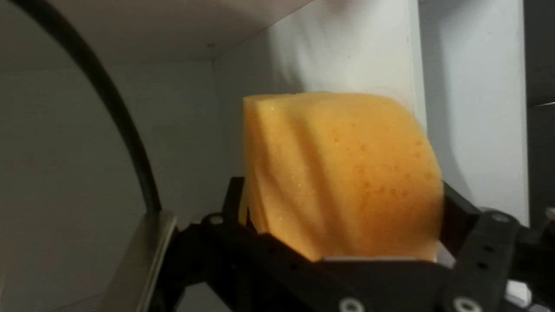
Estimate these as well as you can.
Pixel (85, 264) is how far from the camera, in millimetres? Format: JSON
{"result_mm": 337}

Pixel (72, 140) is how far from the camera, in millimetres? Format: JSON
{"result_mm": 323}

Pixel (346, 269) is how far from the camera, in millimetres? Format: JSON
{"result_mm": 91}

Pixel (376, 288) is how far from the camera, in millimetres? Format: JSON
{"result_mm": 83}

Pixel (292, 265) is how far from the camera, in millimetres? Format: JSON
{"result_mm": 86}

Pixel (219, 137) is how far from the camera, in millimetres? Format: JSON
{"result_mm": 390}

